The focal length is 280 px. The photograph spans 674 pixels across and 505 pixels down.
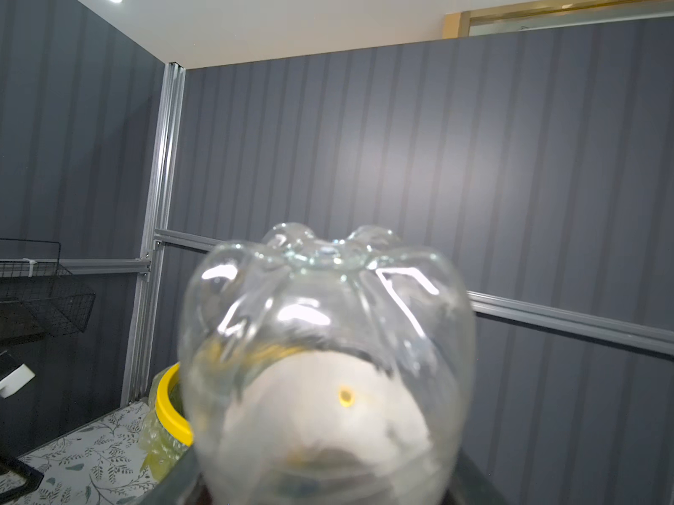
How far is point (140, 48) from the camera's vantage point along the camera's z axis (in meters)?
0.73

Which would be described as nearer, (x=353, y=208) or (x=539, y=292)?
(x=539, y=292)

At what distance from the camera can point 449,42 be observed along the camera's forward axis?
0.57 metres

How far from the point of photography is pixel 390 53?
0.61 metres

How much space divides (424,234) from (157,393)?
0.51m

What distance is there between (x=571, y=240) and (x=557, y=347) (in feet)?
0.58

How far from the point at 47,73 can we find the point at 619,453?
126.4 centimetres

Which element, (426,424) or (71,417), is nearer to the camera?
(426,424)

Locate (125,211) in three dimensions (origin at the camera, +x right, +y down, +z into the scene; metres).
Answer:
(-0.589, -0.108, 0.763)

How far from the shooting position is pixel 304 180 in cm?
68.5

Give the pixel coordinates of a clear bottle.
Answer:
(327, 349)

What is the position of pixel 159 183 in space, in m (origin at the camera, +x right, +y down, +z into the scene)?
(-0.530, -0.192, 0.819)

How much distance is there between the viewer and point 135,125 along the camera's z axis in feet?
2.46

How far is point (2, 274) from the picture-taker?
0.54 meters

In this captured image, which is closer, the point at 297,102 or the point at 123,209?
the point at 297,102

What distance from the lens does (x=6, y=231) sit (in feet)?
1.80

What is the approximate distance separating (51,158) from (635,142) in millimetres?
1123

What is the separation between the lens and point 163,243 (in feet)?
2.75
